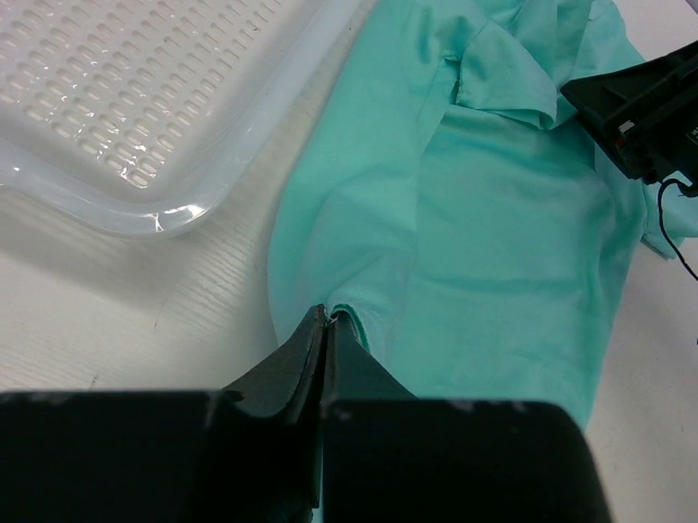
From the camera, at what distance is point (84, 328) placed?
234 millimetres

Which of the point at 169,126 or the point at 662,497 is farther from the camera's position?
the point at 662,497

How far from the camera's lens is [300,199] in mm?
266

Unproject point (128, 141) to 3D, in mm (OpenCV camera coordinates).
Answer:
(-130, -75, 254)

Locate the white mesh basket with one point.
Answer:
(142, 98)

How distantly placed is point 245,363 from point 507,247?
0.221 meters

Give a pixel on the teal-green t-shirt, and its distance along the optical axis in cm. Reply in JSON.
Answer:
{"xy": [513, 251], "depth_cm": 34.6}

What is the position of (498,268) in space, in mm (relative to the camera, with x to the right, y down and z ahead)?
(120, 2, 337)

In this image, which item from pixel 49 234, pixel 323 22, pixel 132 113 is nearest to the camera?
pixel 49 234

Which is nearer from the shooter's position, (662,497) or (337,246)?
(337,246)

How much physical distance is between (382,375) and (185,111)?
0.243 metres

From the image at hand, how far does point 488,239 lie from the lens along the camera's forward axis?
0.338 meters

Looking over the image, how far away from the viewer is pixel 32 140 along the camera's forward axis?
0.235 meters

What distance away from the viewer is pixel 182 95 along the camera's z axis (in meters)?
0.269

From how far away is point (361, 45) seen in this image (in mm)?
301

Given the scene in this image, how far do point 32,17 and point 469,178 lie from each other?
30.2 cm

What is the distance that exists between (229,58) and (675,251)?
443 mm

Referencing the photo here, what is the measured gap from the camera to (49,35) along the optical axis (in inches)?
9.63

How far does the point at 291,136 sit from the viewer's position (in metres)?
0.293
